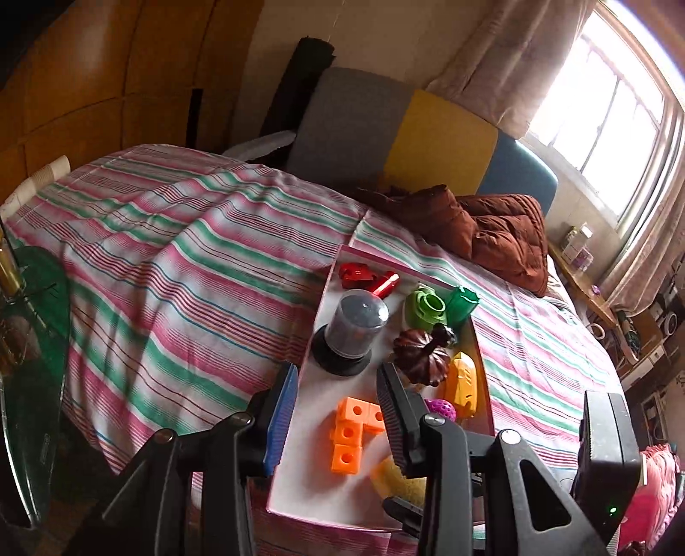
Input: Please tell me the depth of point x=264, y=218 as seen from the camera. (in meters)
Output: 0.379 meters
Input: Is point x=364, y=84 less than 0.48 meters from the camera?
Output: nope
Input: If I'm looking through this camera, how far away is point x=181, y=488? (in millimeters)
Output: 51 millimeters
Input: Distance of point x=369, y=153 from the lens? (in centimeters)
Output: 89.8 centimeters
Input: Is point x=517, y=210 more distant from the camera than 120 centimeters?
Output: nope
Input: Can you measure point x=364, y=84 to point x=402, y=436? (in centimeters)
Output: 112.5 centimeters
